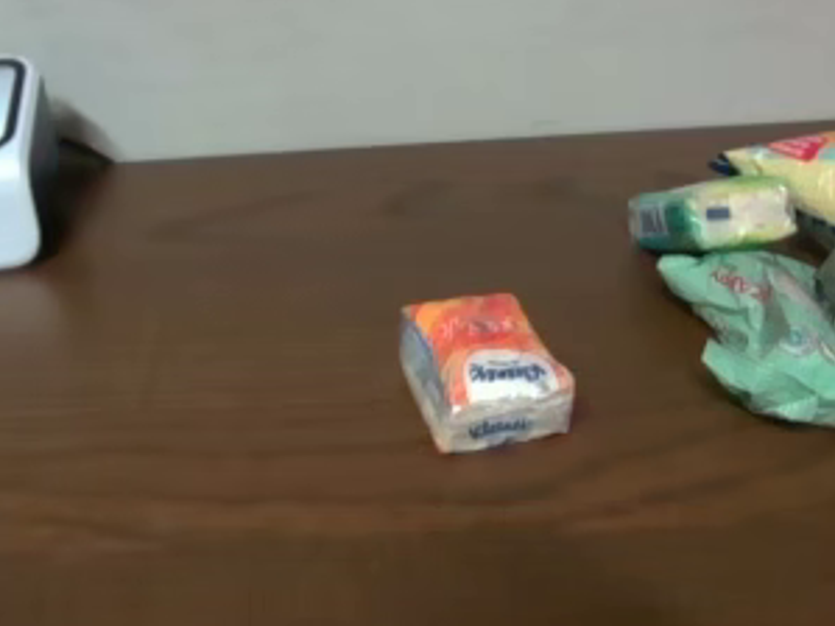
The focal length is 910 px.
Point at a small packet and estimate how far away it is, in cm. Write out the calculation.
Location: (492, 387)
Opposite edges: (408, 384), (551, 356)
Apparent size = √((551 - 408)² + (384 - 356)²) = 146 px
Actual size ≈ 6.1 cm
Distance = focal length × actual size / apparent size = 910 × 6.1 / 146 = 38.0 cm
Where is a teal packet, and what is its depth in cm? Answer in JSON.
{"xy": [772, 356], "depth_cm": 36.1}
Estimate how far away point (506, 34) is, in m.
0.58
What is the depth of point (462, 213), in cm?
53.1
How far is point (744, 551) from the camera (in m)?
0.30
